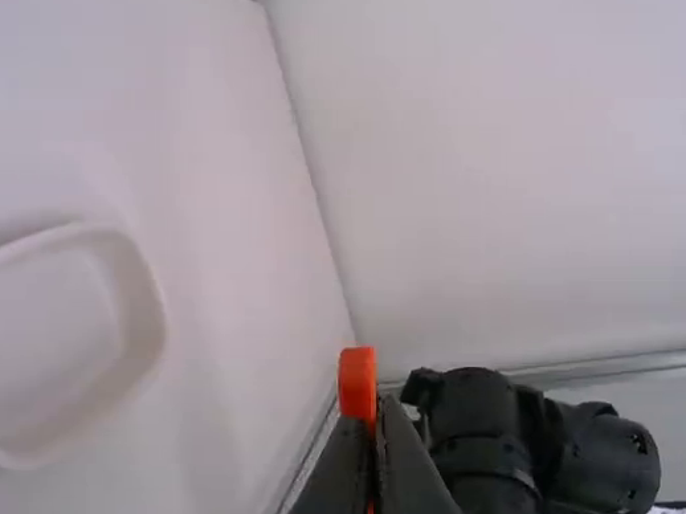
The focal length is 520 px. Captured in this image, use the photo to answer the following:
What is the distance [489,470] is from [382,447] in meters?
0.198

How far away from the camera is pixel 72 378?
1.378ft

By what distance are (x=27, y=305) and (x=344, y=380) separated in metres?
0.386

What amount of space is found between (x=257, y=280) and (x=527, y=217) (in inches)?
19.05

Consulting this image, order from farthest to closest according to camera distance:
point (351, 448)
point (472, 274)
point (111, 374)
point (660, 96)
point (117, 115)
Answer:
point (472, 274)
point (660, 96)
point (117, 115)
point (111, 374)
point (351, 448)

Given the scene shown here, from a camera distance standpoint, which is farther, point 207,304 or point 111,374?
point 207,304

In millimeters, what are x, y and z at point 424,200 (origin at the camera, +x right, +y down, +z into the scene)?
(149, -103, 939)

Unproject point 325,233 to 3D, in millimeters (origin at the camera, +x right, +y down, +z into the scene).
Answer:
(-34, -45, 1008)

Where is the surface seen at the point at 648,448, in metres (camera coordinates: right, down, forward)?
(0.173, 0.108, 0.285)

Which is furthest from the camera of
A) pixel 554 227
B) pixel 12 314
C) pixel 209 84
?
pixel 554 227

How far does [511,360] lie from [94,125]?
2.690 feet

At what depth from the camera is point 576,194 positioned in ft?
2.811

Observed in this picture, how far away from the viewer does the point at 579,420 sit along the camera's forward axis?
28.8 centimetres

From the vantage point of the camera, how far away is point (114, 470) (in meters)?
0.446

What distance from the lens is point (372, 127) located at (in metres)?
0.923

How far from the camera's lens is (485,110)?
2.803 ft

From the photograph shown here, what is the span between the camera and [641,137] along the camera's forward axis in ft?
2.616

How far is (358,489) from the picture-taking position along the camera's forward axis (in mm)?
65

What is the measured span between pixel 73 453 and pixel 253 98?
575mm

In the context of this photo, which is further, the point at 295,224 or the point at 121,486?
the point at 295,224

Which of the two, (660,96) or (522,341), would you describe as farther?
(522,341)

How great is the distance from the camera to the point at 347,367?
0.287 feet

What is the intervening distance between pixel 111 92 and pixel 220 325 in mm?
281
